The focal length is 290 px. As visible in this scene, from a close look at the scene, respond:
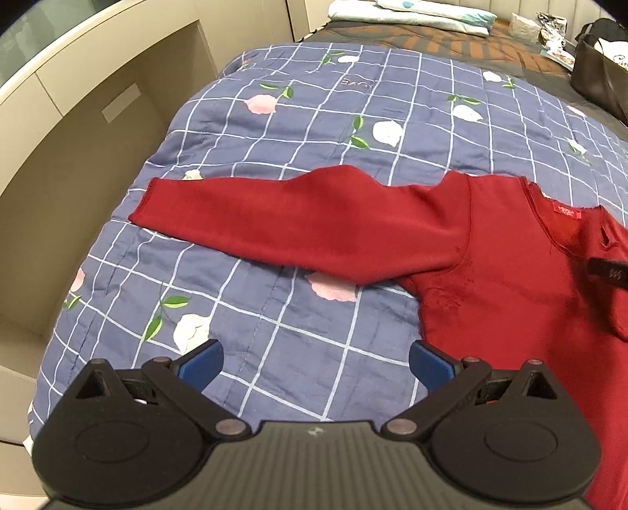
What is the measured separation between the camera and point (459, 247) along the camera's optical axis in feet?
0.904

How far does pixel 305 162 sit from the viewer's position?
14.68 inches

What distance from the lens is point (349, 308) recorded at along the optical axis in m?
0.271

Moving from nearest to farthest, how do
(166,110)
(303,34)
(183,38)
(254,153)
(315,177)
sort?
(315,177) → (254,153) → (183,38) → (166,110) → (303,34)

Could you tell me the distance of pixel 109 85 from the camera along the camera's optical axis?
92.7cm

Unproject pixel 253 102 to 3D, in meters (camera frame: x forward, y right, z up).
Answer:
(0.407, -0.103, 0.276)

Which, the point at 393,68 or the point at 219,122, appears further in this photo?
the point at 393,68

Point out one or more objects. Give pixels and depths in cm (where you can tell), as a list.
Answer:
- blue checked flowered quilt (314, 130): 39.5 cm
- beige cabinet (79, 137)
- red long-sleeved sweater (490, 274): 25.9 cm

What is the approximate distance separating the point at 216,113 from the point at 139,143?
1241 mm

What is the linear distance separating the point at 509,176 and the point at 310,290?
0.314 meters

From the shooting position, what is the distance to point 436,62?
18.24 inches

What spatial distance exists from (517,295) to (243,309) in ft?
0.917

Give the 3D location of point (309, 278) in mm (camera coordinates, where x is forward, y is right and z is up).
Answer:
(291, -7, -6)

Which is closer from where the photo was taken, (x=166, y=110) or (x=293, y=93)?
(x=293, y=93)

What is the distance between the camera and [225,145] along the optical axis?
40.7cm

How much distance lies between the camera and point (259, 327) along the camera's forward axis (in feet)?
0.894

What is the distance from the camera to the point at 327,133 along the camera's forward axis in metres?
0.390

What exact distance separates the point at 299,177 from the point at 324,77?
0.264m
